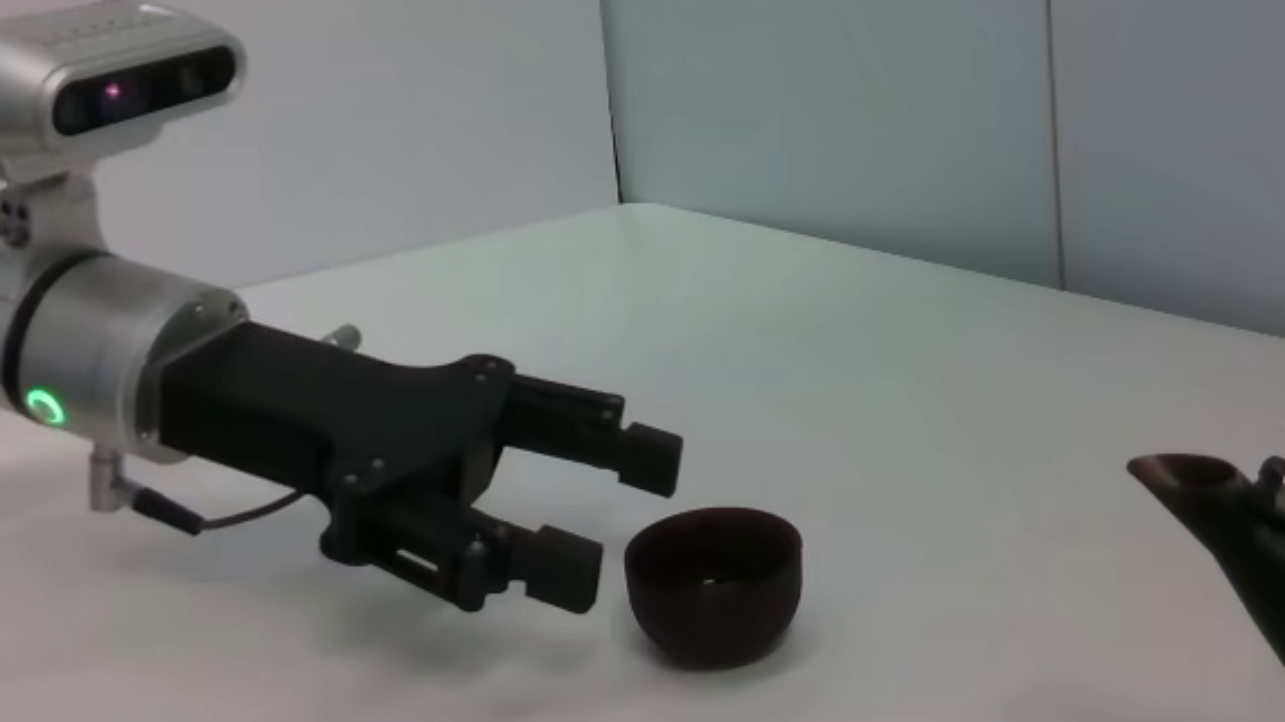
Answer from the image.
1. How wide is the cup at (715, 578), so I know how far to open the claw in centimeters? Just the number.
4.9
2. Checking: how far is the cup at (715, 578) from my camera right now in centimeters? Just the number.
40.7
